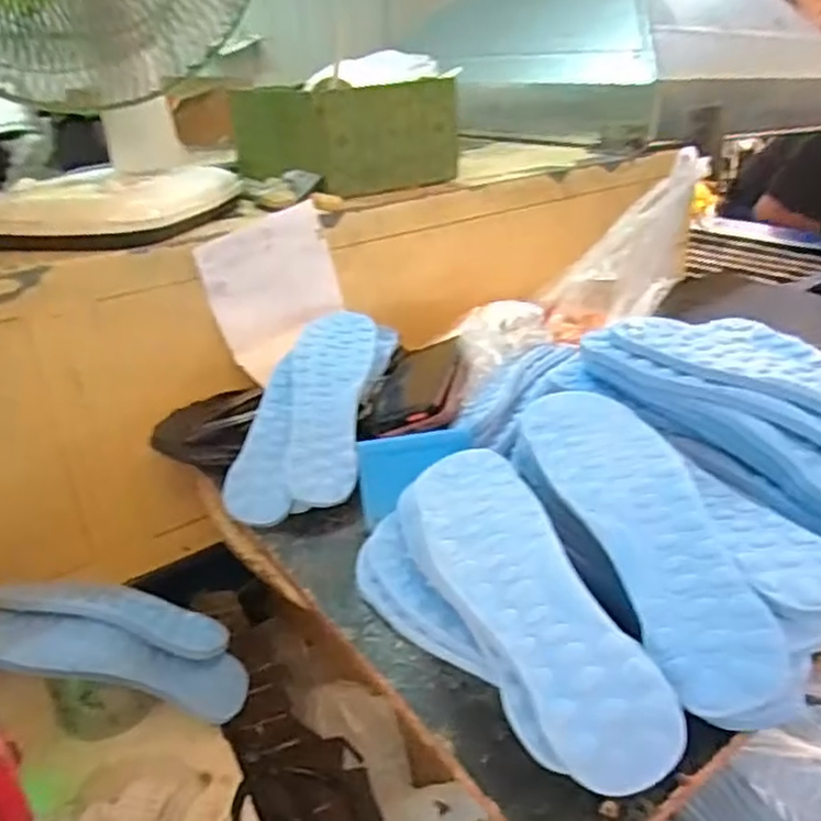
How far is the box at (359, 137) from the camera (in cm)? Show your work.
Edge pixels: (235, 146), (457, 134)
Actual size ≈ 29.6 cm
Apparent size = √((457 - 235)² + (146 - 134)²) = 222 px
Focal length ≈ 720 px
Depth = focal length × actual size / apparent size = 720 × 29.6 / 222 = 96.0 cm
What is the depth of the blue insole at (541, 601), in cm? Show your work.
Edge pixels: (425, 470), (650, 787)
Actual size ≈ 23.4 cm
Apparent size = √((650 - 425)² + (787 - 470)²) = 389 px
Depth = focal length × actual size / apparent size = 720 × 23.4 / 389 = 43.3 cm
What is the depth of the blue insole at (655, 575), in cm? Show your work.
Edge pixels: (543, 397), (737, 728)
Actual size ≈ 23.7 cm
Apparent size = √((737 - 543)² + (728 - 397)²) = 384 px
Depth = focal length × actual size / apparent size = 720 × 23.7 / 384 = 44.4 cm
